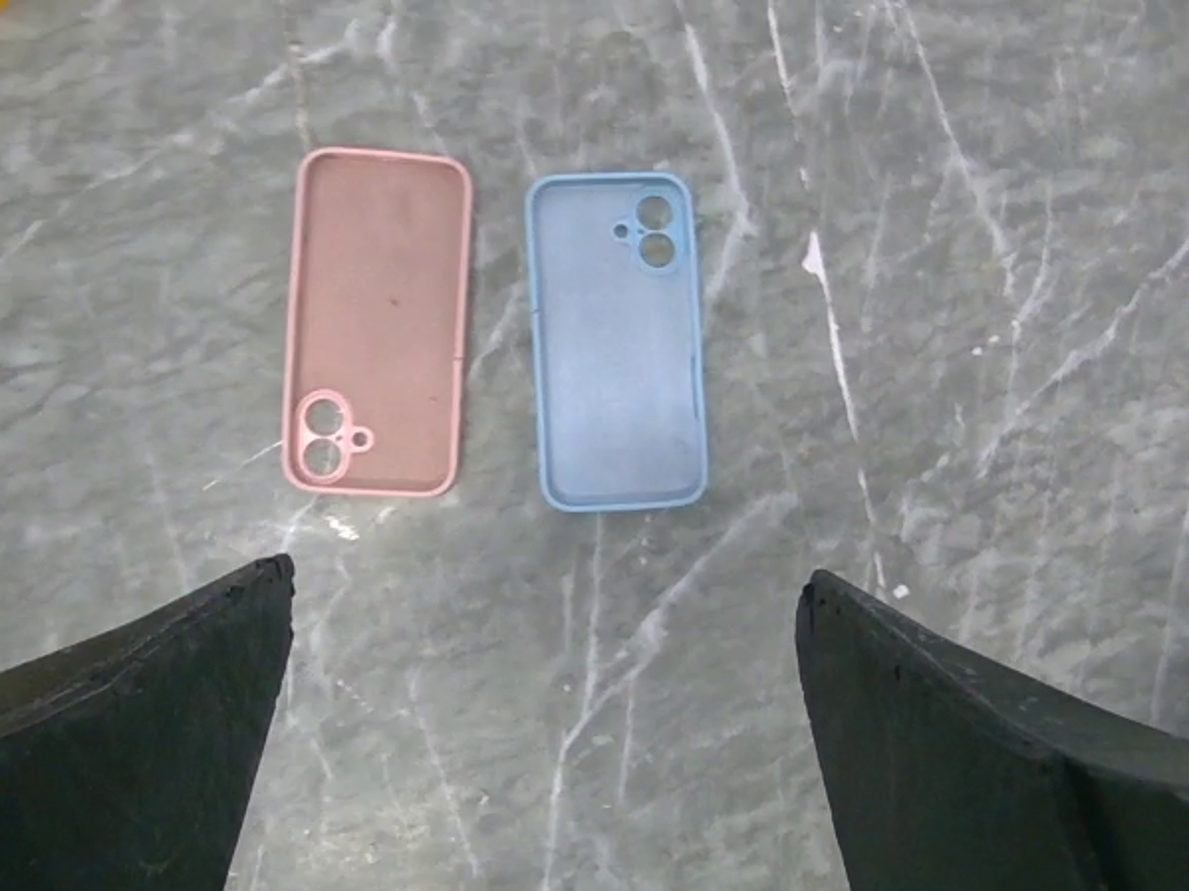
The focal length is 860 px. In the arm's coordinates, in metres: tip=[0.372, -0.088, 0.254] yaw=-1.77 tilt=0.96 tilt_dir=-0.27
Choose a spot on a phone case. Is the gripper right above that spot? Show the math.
Phone case: at (380, 266)
Where the gripper would land: (513, 554)
Offset right in the picture ≈ -0.063 m
Offset up in the picture ≈ 0.128 m
Picture right, in the arm's axes = (cos(yaw), sin(yaw)) = (cos(-1.77), sin(-1.77)) = (-0.198, -0.980)
Picture up, in the arm's axes = (-sin(yaw), cos(yaw)) = (0.980, -0.198)
Move = offset right · picture right + offset up · picture up = -0.063 · (-0.198, -0.980) + 0.128 · (0.980, -0.198) = (0.138, 0.036) m
Target = tip + move = (0.372, -0.088) + (0.138, 0.036) = (0.510, -0.052) m
Length of the move = √(0.138² + 0.036²) = 0.143 m
Lined up (within 0.02 m)? 0.143 ≥ 0.02, so no
